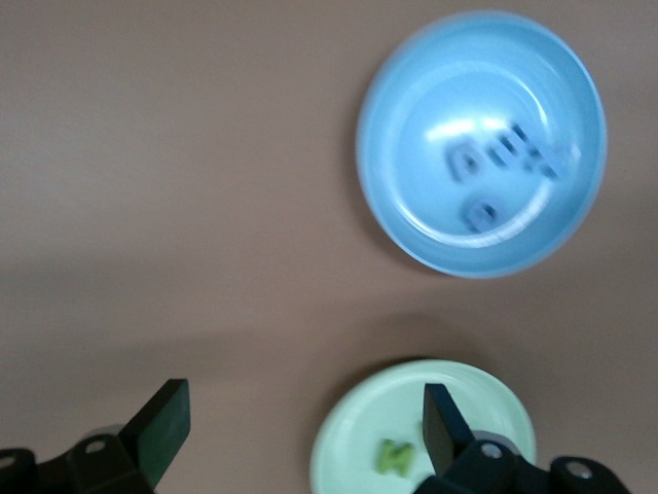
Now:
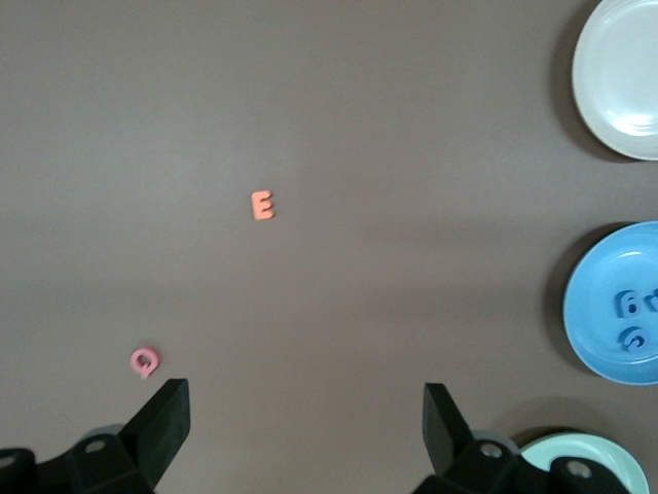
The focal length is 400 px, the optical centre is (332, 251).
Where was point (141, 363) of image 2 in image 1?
out of view
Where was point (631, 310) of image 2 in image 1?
[471, 169]
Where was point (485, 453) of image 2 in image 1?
on the gripper
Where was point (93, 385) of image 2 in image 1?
out of view
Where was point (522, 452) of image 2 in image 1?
[351, 402]
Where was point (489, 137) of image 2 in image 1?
out of view
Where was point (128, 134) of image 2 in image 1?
out of view
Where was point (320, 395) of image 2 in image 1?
[36, 369]
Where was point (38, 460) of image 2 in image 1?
on the gripper
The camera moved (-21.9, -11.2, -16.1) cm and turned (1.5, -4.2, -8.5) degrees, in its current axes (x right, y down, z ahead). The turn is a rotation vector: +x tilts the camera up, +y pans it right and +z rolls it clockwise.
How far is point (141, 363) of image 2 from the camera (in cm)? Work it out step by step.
Same point in image 1: out of view, so can't triangulate
Depth by eye ~ 49.8 cm
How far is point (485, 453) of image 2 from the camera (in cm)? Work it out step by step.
Same point in image 1: it moves with the camera, so can't triangulate
Depth by eye ~ 10.3 cm
